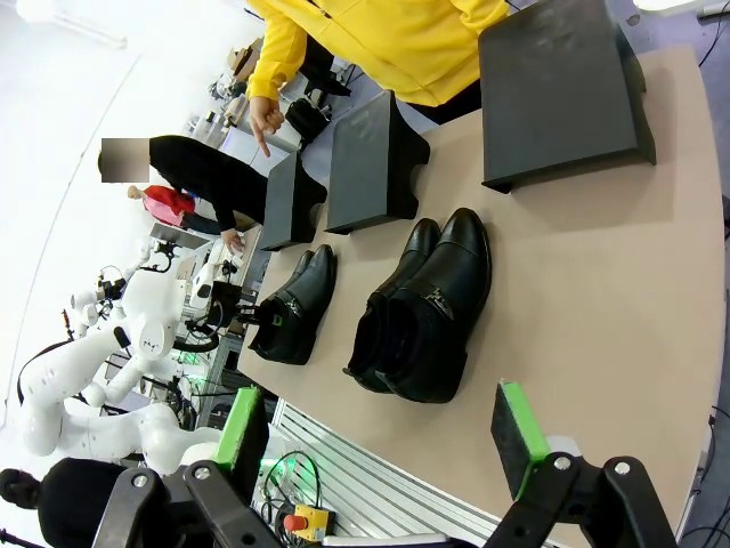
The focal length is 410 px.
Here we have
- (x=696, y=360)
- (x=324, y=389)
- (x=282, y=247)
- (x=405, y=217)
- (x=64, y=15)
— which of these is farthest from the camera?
(x=64, y=15)

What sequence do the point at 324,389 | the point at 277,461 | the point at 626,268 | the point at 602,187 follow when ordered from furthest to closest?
the point at 277,461
the point at 324,389
the point at 602,187
the point at 626,268

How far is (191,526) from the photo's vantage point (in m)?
0.087

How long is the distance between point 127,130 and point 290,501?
189.78 inches

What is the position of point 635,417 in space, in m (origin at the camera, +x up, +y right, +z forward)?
(-0.125, 0.250, 0.313)

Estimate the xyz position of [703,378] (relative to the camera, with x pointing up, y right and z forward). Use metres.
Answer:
(-0.084, 0.296, 0.270)

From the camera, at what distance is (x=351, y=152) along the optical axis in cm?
79.4

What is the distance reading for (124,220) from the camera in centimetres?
430.1

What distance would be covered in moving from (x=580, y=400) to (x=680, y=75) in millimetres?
403

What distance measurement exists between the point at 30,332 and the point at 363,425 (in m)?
5.025

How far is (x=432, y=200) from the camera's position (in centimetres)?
69.1

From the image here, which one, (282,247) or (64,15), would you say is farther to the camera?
(64,15)

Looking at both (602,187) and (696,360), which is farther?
(602,187)

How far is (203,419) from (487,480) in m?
1.850

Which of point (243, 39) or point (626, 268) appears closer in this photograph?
point (626, 268)

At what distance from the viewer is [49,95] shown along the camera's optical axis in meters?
3.561

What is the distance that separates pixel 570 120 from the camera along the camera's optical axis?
39.9 centimetres

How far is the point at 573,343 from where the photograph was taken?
398 millimetres

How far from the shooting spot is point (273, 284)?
1.180 metres

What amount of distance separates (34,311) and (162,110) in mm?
2872

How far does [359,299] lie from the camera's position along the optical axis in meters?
0.773

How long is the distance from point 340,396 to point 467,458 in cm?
30.7

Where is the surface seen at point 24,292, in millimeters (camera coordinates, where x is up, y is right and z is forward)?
(-122, -3998, 3672)
